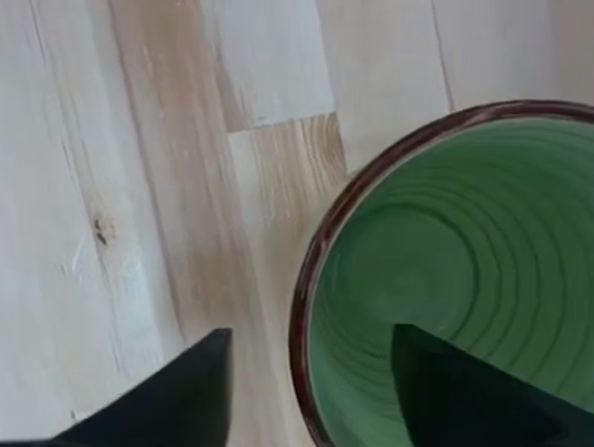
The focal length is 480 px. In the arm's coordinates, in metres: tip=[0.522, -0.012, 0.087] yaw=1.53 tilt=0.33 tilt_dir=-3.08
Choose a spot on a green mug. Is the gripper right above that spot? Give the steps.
Green mug: at (572, 202)
Spot straight below the gripper: (310, 347)
Offset right in the image ~ 0.062 m
Offset up in the image ~ 0.033 m
Image right, in the arm's axes = (cos(yaw), sin(yaw)) = (cos(1.53), sin(1.53)) = (0.041, 0.999)
Image up, in the arm's axes = (-sin(yaw), cos(yaw)) = (-0.999, 0.041)
Move = offset right * image right + offset up * image up = 0.062 * (0.041, 0.999) + 0.033 * (-0.999, 0.041) = (-0.030, 0.063) m
Goal = tip + move = (0.522, -0.012) + (-0.030, 0.063) = (0.492, 0.051) m
Distance to move = sqrt((-0.030)**2 + 0.063**2) = 0.070 m
Lined up (within 0.02 m)? 0.070 >= 0.02, so no
